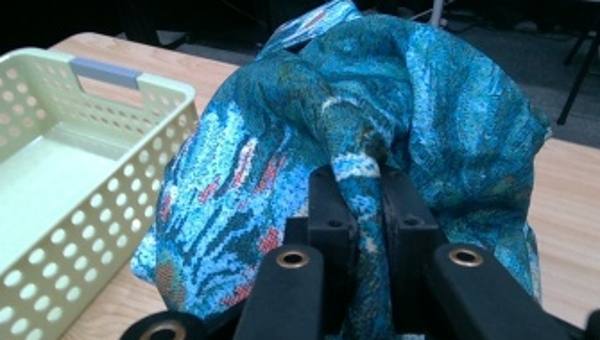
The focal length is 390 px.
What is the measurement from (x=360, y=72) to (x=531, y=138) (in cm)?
5.7

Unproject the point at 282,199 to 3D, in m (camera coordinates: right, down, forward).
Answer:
(-0.004, 0.008, 0.101)

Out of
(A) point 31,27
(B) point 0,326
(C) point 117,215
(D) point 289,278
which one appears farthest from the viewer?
(A) point 31,27

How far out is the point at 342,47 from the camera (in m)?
0.13

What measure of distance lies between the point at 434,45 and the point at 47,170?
1.286ft

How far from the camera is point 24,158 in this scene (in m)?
0.40

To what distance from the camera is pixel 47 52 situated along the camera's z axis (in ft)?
1.24

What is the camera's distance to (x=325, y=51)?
0.445 ft

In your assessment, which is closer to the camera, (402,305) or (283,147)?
(402,305)

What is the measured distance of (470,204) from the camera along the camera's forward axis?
0.384ft

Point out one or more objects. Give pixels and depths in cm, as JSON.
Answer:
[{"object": "cloth", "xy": [362, 169], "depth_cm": 8.6}]

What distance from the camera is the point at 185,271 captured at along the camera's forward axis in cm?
10.1

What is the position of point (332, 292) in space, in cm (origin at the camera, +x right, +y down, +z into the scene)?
(0.6, 2.4, 7.5)

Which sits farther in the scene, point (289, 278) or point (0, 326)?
point (0, 326)

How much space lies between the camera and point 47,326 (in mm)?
253

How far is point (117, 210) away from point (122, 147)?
142 millimetres

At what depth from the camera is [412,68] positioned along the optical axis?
0.384ft
